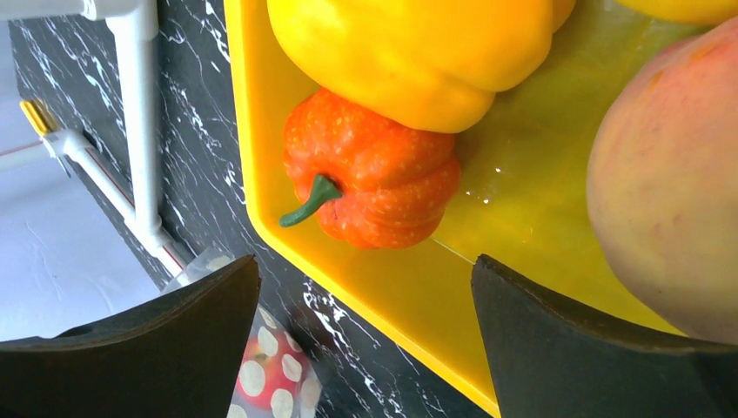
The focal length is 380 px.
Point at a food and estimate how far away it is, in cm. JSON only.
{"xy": [372, 169], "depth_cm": 14.4}
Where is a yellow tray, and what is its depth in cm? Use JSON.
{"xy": [516, 215], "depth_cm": 17.5}
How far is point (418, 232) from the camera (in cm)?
16.3
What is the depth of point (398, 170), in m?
0.142
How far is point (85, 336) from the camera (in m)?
0.070
